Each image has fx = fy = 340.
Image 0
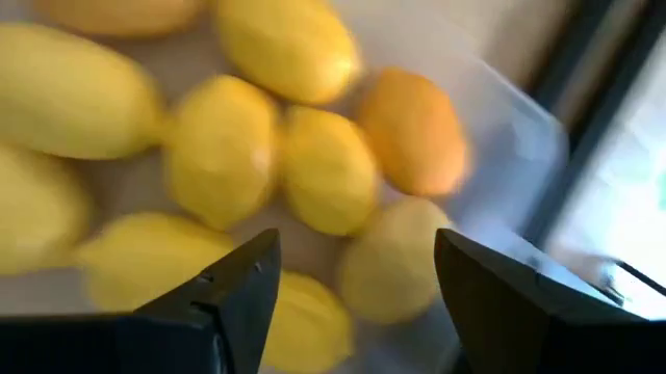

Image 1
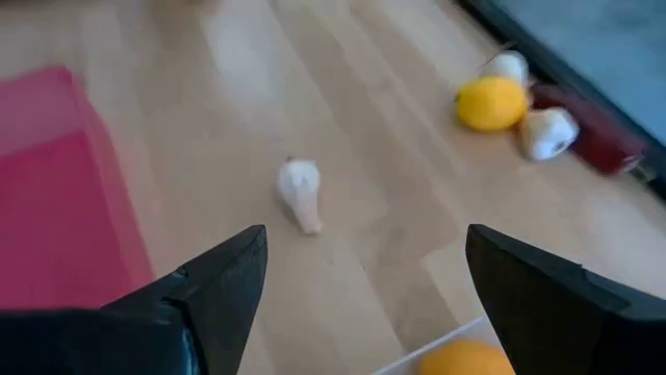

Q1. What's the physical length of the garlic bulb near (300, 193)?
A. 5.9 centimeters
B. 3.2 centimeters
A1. A. 5.9 centimeters

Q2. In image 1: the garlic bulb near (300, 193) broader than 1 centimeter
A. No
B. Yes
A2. B. Yes

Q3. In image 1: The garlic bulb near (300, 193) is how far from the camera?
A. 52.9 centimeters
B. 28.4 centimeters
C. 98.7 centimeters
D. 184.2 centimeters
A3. B. 28.4 centimeters

